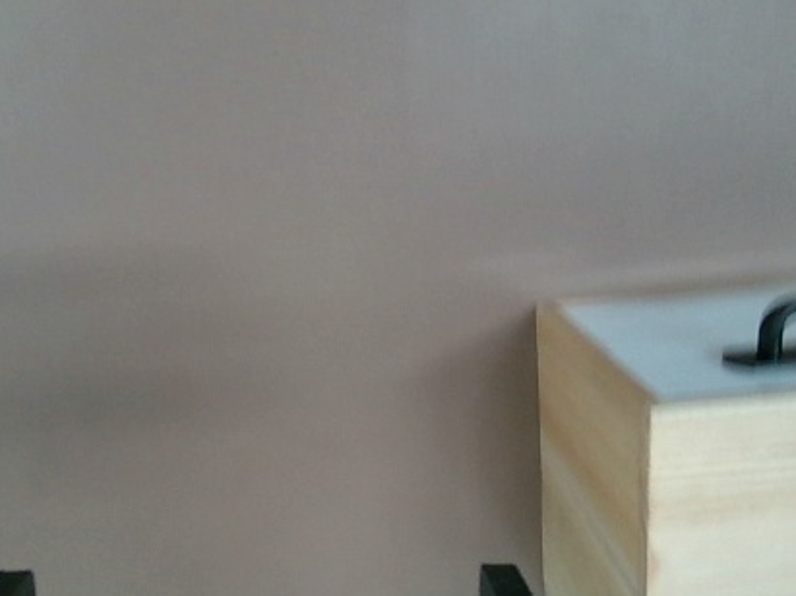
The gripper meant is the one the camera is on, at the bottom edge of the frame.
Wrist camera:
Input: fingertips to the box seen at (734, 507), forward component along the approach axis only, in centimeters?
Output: 20.6 centimeters.
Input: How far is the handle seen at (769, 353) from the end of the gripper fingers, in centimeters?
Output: 35.0 centimeters.
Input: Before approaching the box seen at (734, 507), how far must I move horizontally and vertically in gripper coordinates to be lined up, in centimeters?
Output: Right 22.5 centimeters, then down 6.1 centimeters.
